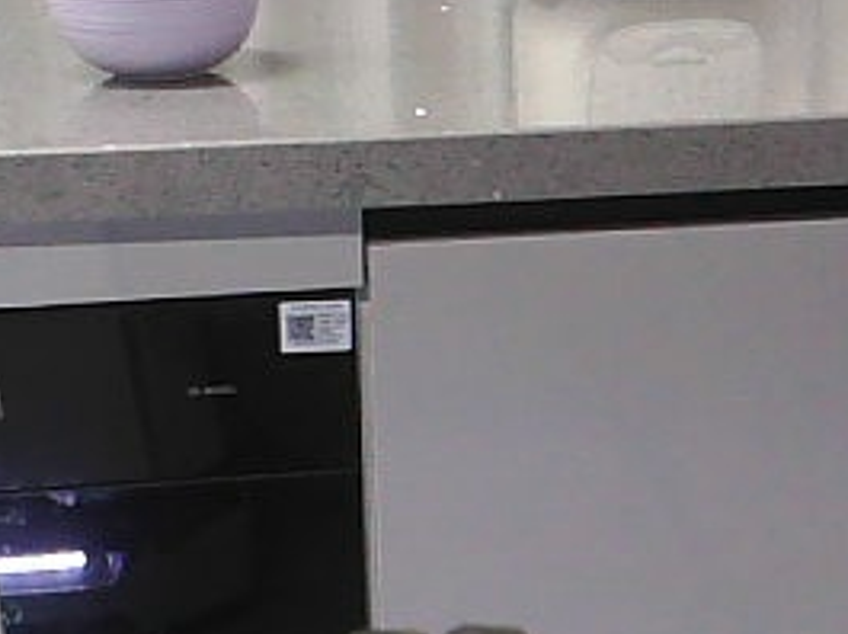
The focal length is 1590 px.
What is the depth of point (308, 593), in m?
0.947
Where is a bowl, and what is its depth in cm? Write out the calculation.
Position in the image: (132, 17)
Edges: (56, 20), (251, 20)
Apparent size = 251 - 56 = 195 px
Actual size: about 11.5 cm
Depth = focal length * actual size / apparent size = 1590 * 11.5 / 195 = 93.8 cm
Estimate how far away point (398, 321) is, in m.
0.880
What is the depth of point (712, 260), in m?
0.884
